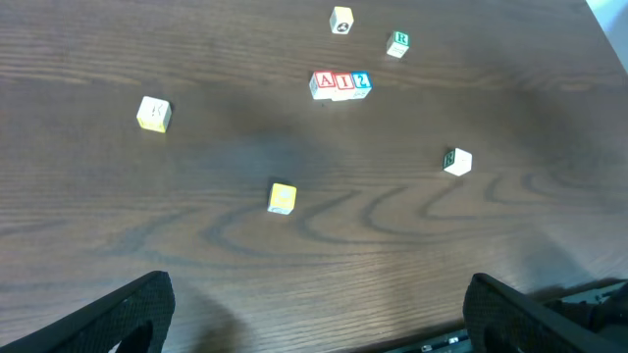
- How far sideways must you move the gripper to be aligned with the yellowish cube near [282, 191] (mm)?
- Left 43 millimeters.
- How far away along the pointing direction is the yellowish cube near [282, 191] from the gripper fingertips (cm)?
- 28.1 centimeters.
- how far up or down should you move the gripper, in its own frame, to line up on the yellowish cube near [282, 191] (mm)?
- Down 121 millimeters.
